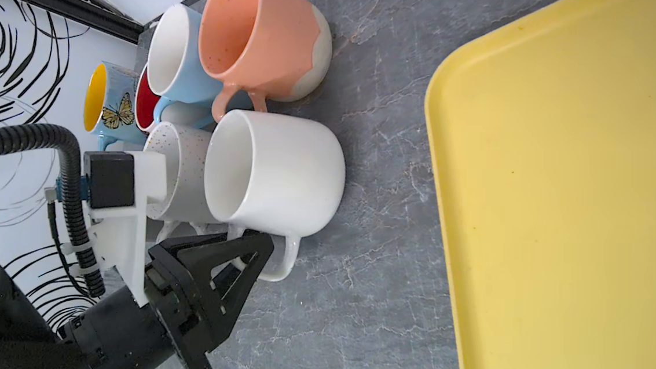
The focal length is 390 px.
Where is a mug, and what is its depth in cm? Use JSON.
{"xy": [275, 157], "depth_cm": 27.9}
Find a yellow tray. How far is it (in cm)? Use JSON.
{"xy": [642, 128], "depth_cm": 19.1}
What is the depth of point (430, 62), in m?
0.283
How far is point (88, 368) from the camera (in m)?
0.232
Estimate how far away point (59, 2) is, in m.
0.681
